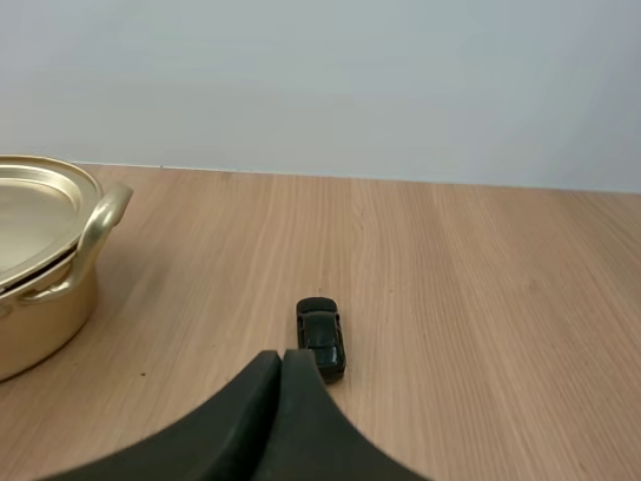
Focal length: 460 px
How far apart are the spot at pixel (515, 138) and the spot at pixel (586, 458) in real space, point to point?
(A) 25 inches
(B) 6 inches
(C) 13 inches
(C)
How far apart are the spot at pixel (542, 348) and the spot at pixel (608, 30) in real space, point to point?
(A) 12 inches
(B) 23 inches
(C) 6 inches
(A)
How far apart are the spot at pixel (532, 317) and the spot at pixel (348, 289) in real space, point to point?
(A) 3 inches
(B) 5 inches
(C) 10 inches
(B)
How much extra depth does the spot at pixel (515, 138) have over the spot at pixel (70, 328)?
(A) 15 inches
(B) 21 inches
(C) 10 inches
(D) 7 inches
(D)
Estimate depth: the spot at pixel (608, 30).
(A) 4 inches
(B) 2 inches
(C) 16 inches
(D) 8 inches
(C)
